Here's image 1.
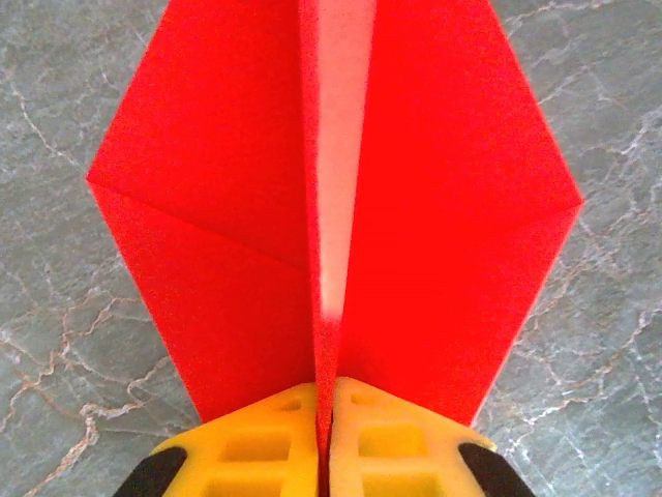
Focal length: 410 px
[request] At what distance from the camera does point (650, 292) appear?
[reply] approximately 3.9 inches
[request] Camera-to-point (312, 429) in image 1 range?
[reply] approximately 2.7 inches
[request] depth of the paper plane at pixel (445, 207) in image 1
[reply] approximately 3.7 inches
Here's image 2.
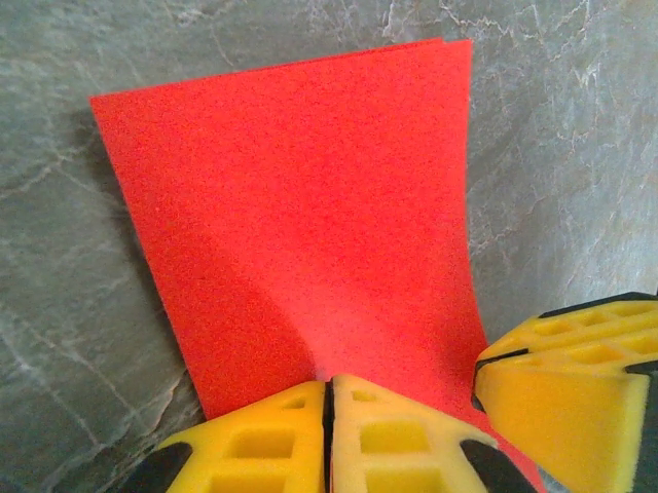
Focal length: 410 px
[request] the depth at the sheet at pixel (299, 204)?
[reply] approximately 3.3 inches
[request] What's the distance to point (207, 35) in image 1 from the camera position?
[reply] approximately 3.4 inches
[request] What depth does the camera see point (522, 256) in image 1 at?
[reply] approximately 3.8 inches
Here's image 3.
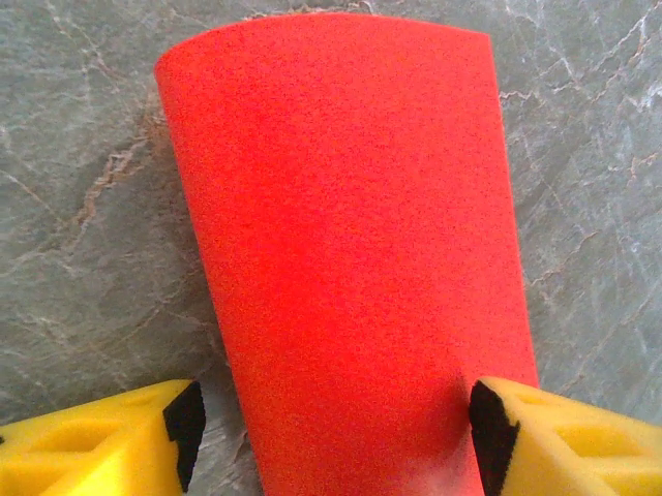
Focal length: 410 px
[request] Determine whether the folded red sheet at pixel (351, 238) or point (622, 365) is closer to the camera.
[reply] the folded red sheet at pixel (351, 238)
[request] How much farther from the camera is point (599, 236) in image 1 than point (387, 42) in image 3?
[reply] 0.9 inches
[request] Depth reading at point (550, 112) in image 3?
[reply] approximately 5.9 inches
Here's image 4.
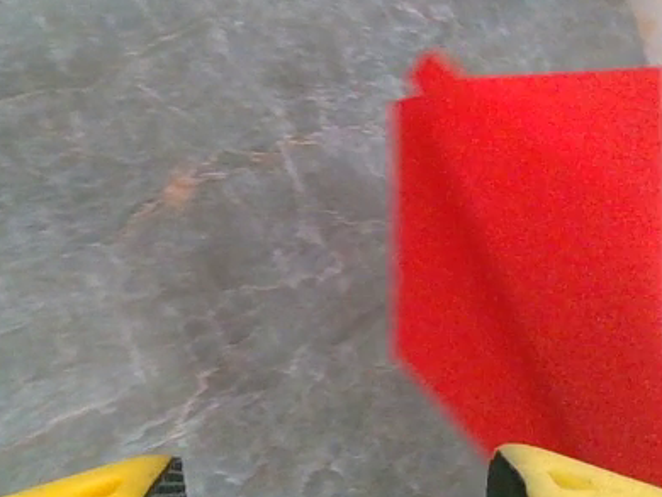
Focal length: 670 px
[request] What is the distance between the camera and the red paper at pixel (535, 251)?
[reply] approximately 8.5 inches
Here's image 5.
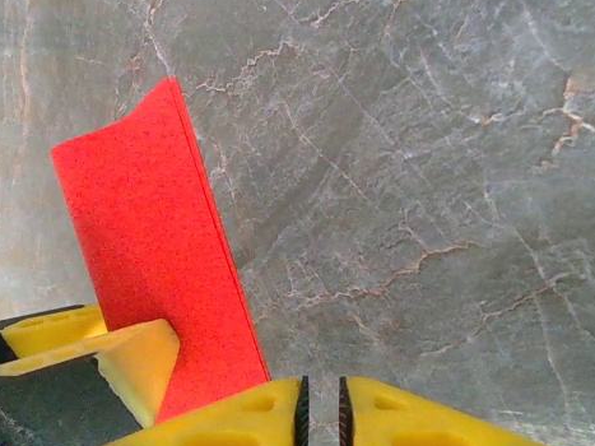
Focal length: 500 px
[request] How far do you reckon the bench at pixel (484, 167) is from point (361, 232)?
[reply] approximately 1.5 inches
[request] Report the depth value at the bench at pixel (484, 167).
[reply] approximately 3.9 inches
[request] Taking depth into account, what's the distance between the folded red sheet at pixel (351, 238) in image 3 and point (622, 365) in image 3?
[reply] approximately 7.5 inches
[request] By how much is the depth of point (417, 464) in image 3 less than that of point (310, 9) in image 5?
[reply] 1.4 inches
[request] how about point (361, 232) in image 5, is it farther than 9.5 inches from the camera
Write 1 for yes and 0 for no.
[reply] 0
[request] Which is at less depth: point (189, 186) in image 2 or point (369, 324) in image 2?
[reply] point (189, 186) in image 2
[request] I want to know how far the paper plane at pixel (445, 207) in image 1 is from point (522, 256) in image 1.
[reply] approximately 0.9 inches
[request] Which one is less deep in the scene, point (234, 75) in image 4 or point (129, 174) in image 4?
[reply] point (129, 174) in image 4
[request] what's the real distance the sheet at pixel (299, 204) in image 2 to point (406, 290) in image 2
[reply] approximately 1.7 inches
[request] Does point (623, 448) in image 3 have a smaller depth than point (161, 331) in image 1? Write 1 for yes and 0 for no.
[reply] 1
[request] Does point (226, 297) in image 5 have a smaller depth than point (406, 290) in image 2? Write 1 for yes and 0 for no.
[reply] 0
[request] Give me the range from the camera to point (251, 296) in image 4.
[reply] approximately 10.7 inches
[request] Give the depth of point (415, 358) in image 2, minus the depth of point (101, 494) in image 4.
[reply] 1.5 inches
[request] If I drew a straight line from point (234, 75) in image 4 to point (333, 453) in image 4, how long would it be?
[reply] approximately 6.7 inches
